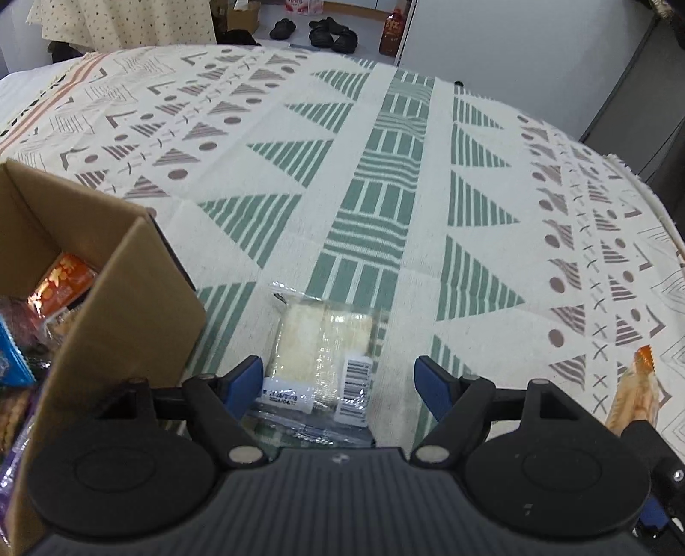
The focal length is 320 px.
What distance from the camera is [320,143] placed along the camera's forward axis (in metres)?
0.265

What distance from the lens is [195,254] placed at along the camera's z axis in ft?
0.631

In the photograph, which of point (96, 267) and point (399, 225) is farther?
point (399, 225)

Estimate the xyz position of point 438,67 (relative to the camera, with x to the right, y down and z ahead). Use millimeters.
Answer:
(421, -933, 1081)

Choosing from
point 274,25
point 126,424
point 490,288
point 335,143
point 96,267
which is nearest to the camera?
point 126,424

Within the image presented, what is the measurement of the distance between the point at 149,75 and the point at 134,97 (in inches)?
2.66

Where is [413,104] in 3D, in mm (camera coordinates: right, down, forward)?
(85, -207, 316)

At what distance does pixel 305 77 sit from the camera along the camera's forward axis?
32.7 cm

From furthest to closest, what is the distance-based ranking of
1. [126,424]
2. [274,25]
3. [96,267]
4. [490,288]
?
[274,25], [490,288], [96,267], [126,424]

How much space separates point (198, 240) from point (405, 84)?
317 millimetres

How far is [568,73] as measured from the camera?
830 mm

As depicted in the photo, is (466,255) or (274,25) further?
(274,25)

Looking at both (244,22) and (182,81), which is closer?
(182,81)

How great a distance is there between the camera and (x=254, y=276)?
0.627ft

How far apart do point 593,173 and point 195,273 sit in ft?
1.551

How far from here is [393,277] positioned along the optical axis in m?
0.203

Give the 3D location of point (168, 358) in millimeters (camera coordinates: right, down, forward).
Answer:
(-76, 33, 125)

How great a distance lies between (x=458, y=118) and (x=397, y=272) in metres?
0.235

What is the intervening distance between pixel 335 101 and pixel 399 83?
10.3cm

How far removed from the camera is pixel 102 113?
27.6 cm

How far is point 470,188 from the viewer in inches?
10.06

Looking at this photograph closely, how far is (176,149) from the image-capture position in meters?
0.245

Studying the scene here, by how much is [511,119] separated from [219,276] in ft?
1.301
